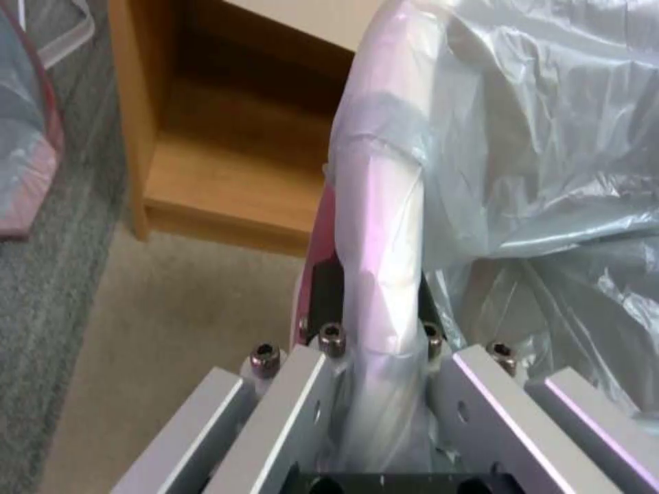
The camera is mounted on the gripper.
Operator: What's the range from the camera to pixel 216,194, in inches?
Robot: I'd estimate 17.6 inches.
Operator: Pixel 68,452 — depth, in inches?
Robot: Looks like 13.2 inches.
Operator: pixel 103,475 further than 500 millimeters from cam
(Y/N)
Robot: N.
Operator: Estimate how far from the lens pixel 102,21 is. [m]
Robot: Around 0.606 meters.
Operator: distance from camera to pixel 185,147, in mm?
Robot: Depth: 462 millimeters.
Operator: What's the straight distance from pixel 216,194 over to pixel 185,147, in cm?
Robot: Somewhere around 7.1 centimeters.
